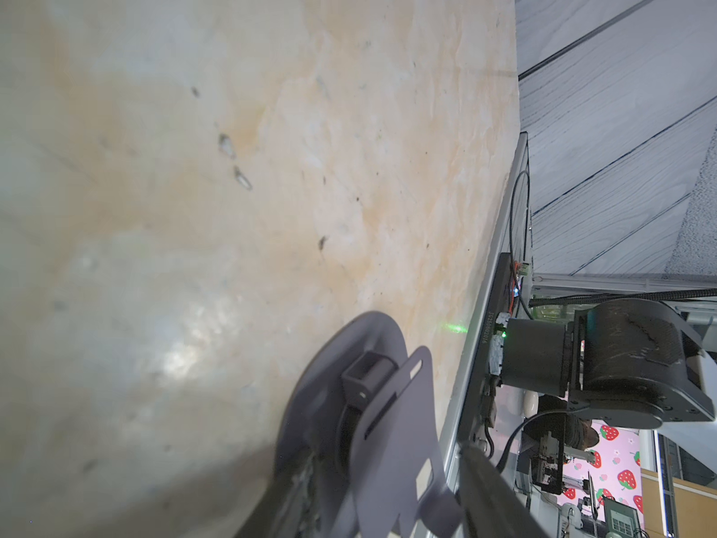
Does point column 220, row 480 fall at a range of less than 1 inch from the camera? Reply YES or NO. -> NO
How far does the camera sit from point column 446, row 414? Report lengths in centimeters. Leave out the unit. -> 21.1
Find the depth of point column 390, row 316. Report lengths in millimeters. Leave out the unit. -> 132
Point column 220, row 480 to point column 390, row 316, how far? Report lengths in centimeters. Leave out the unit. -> 8.1
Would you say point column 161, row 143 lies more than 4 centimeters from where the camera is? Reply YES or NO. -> YES
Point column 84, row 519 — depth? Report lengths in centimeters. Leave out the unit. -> 5.1
